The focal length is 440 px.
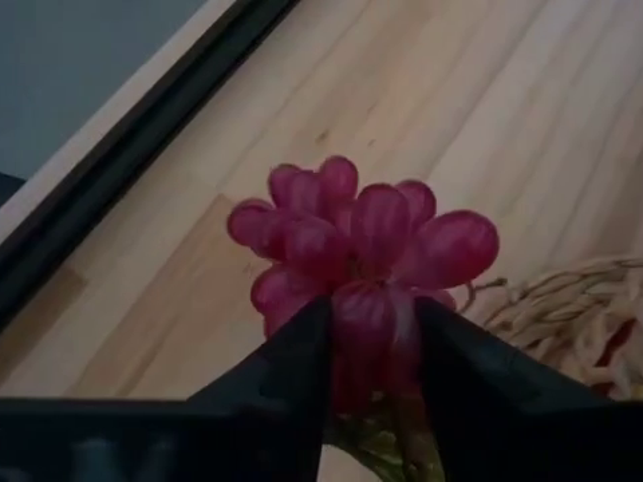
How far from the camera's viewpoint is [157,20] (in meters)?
0.253

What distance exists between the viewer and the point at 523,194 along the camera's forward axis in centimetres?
27.5

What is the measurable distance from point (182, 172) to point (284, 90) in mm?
79

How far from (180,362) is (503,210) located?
0.209m

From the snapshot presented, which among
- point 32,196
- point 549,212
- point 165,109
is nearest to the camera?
point 32,196

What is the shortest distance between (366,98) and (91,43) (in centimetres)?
16.0

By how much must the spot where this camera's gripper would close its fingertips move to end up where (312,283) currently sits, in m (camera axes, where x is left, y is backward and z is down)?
(0.017, -0.007, -0.009)

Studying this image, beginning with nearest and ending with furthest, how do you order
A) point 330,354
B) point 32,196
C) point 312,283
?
point 330,354 → point 312,283 → point 32,196

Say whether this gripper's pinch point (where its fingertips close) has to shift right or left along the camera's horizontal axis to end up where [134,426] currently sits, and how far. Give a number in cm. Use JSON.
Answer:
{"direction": "left", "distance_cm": 2.9}

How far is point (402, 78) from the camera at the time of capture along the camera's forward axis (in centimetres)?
28.0

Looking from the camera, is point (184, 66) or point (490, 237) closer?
point (490, 237)

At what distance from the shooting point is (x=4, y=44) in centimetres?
23.9

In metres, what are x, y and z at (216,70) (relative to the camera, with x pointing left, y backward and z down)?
(0.061, -0.254, -0.099)

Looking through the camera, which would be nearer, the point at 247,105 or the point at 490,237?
the point at 490,237

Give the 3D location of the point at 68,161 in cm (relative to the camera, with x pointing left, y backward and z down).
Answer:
(12.5, -21.9, -4.0)

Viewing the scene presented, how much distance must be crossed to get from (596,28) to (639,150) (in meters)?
0.098

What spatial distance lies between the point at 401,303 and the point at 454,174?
191 mm

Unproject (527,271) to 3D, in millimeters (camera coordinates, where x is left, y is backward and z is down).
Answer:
(-128, -263, 19)

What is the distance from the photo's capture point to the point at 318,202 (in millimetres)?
127

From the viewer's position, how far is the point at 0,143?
22.7 cm

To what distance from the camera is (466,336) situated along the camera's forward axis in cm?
8.0

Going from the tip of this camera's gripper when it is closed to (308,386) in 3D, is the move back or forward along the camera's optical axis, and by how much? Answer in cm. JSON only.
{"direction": "back", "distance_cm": 4.2}

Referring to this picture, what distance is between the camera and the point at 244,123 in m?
0.256

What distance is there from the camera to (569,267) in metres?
0.266

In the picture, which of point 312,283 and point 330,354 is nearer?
point 330,354

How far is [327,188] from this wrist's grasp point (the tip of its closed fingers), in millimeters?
43

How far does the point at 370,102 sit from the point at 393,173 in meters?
0.049
